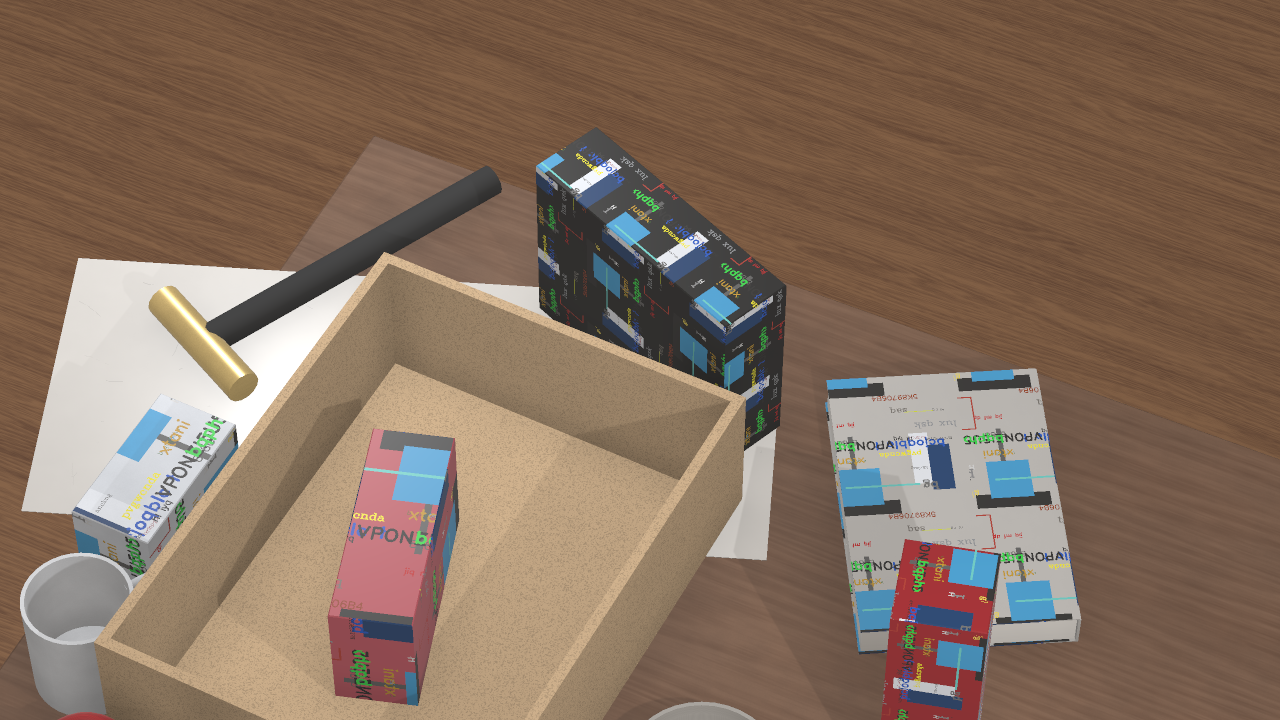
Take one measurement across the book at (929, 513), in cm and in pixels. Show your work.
Real span ≈ 16.3 cm
Opposite edges: (841, 525), (1058, 496)
Span in pixels = √((1058 - 841)² + (525 - 496)²) = 219 px
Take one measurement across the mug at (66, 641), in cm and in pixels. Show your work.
Real span ≈ 11.2 cm
Opposite edges: (49, 704), (90, 553)
Span in pixels = √((90 - 49)² + (704 - 553)²) = 156 px
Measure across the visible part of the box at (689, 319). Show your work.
Real span ≈ 23.7 cm
Opposite edges: (536, 191), (780, 395)
Span in pixels = √((780 - 536)² + (395 - 191)²) = 318 px
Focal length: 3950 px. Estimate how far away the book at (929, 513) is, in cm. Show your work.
Distance from the camera = focal length × real span / span in pixels = 3950 × 16.3 / 219 = 294.0 cm
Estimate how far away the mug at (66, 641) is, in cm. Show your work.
Distance from the camera = focal length × real span / span in pixels = 3950 × 11.2 / 156 = 283.6 cm
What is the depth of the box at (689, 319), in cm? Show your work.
Distance from the camera = focal length × real span / span in pixels = 3950 × 23.7 / 318 = 294.4 cm
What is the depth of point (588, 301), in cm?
298.1
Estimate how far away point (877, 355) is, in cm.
302.7
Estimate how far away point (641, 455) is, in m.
2.945
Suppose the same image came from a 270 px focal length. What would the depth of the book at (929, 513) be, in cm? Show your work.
Distance from the camera = focal length × real span / span in pixels = 270 × 16.3 / 219 = 20.1 cm
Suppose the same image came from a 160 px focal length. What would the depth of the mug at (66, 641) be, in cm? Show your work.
Distance from the camera = focal length × real span / span in pixels = 160 × 11.2 / 156 = 11.5 cm
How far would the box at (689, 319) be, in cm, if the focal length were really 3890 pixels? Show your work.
Distance from the camera = focal length × real span / span in pixels = 3890 × 23.7 / 318 = 289.9 cm
